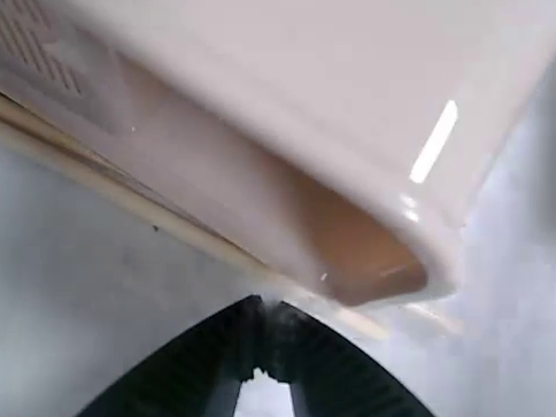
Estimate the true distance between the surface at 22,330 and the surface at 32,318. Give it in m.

0.004m

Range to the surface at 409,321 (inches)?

6.5in

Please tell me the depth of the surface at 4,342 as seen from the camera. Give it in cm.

14.9cm

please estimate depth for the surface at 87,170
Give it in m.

0.159m

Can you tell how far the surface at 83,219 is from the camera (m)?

0.158m

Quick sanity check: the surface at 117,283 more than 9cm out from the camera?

Yes

